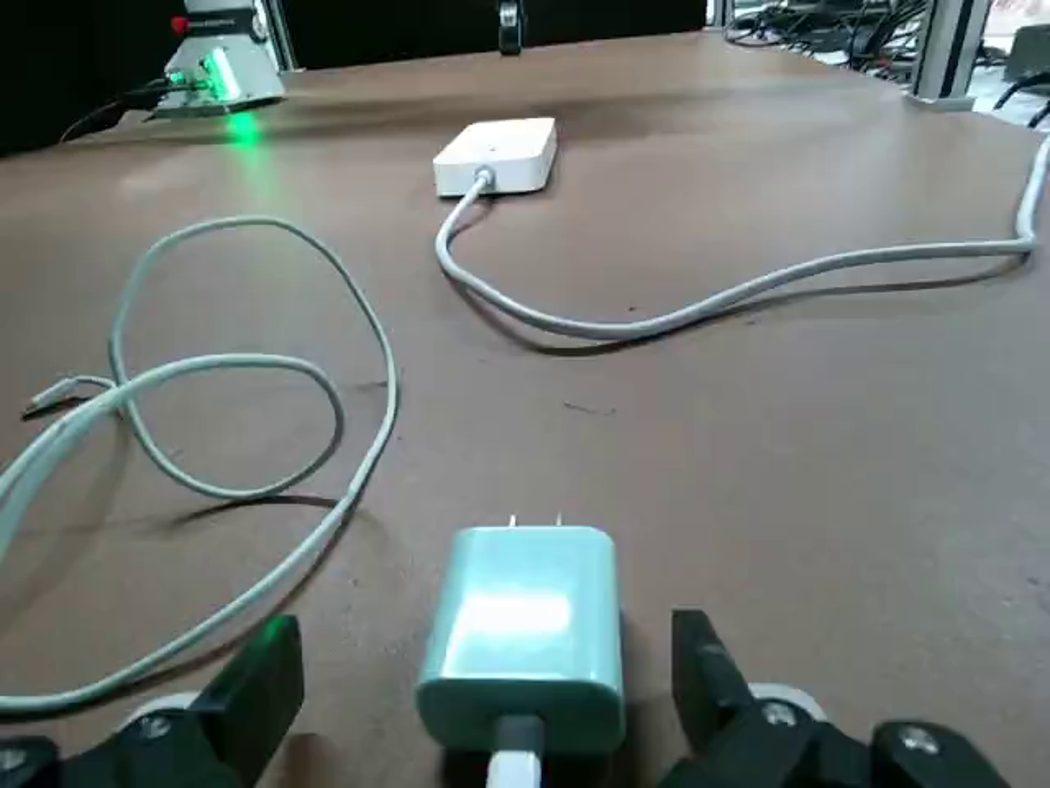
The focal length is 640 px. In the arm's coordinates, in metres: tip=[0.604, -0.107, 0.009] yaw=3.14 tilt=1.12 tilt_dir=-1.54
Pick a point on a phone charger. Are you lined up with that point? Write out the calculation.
Phone charger: pixel (525, 632)
Going straight down, the gripper lands at: (492, 619)
Offset right in the image: about 0.010 m
Offset up in the image: about -0.018 m
Image right, in the arm's axes = (cos(yaw), sin(yaw)) = (cos(3.14), sin(3.14)) = (-1.000, 0.002)
Image up, in the arm's axes = (-sin(yaw), cos(yaw)) = (-0.002, -1.000)
Move = offset right * image right + offset up * image up = 0.010 * (-1.000, 0.002) + (-0.018) * (-0.002, -1.000) = (-0.010, 0.018) m
Target = tip + move = (0.604, -0.107) + (-0.010, 0.018) = (0.594, -0.089) m
Distance to move = sqrt((-0.010)^2 + 0.018^2) = 0.021 m
Lined up (within 0.02 m)? 0.021 >= 0.02, so no
